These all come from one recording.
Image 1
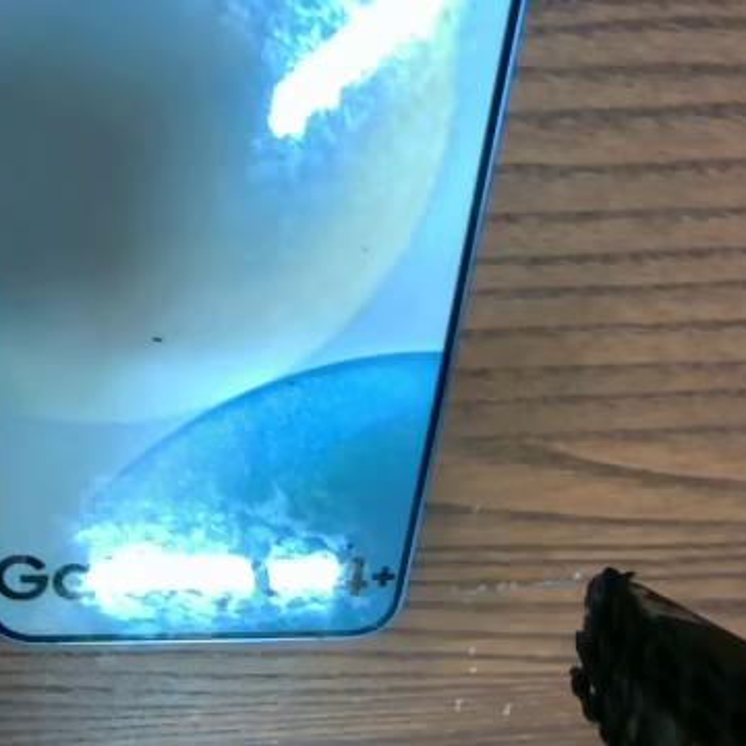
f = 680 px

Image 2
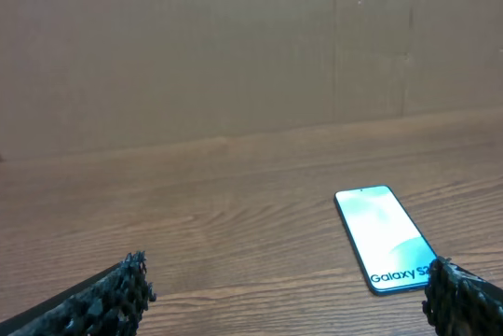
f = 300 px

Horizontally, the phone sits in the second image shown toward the right.
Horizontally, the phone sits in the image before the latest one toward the left.
